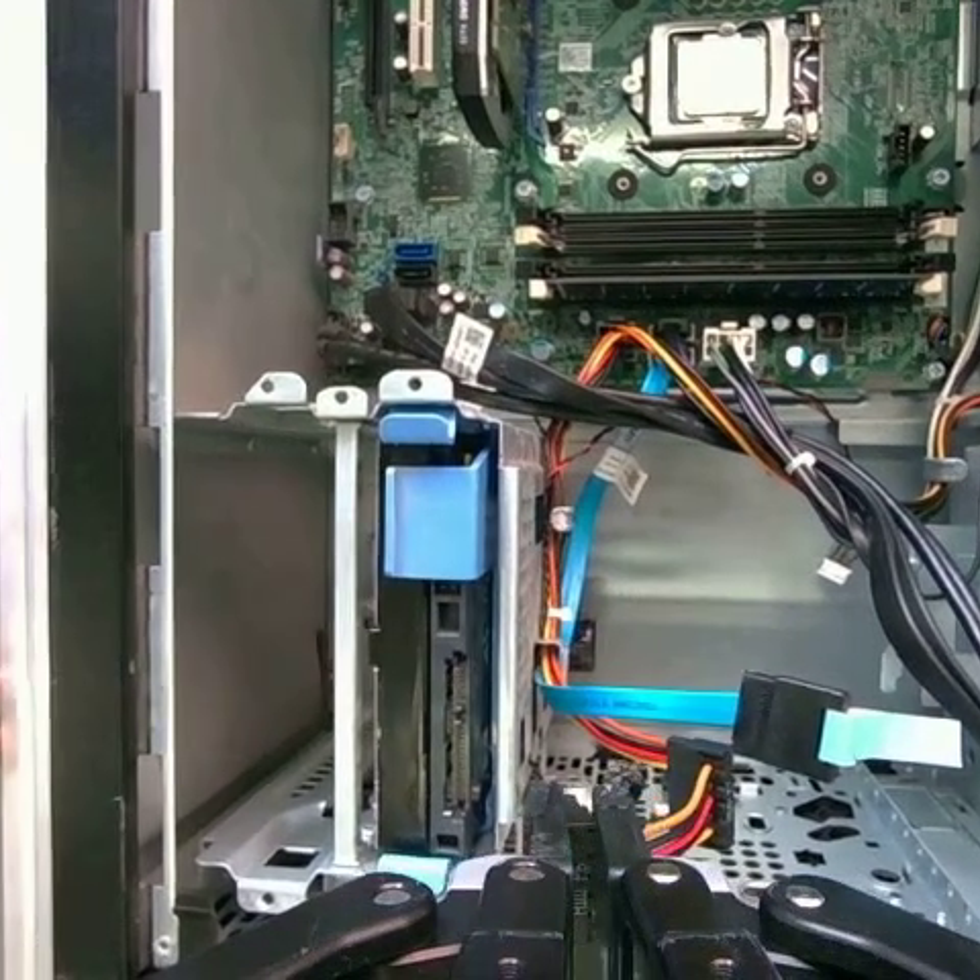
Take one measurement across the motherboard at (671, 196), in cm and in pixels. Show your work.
Actual size ≈ 24.2 cm
Endpoints: (333, 196), (956, 196)
Size in the image = 956 − 333 = 623 px
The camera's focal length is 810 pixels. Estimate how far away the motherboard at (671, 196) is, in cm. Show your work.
Depth = focal length × actual size / size in the image = 810 × 24.2 / 623 = 31.5 cm
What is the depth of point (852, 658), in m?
0.328
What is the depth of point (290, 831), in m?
0.218
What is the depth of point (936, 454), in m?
0.286
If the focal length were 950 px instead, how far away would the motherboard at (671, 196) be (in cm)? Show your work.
Depth = focal length × actual size / size in the image = 950 × 24.2 / 623 = 36.9 cm
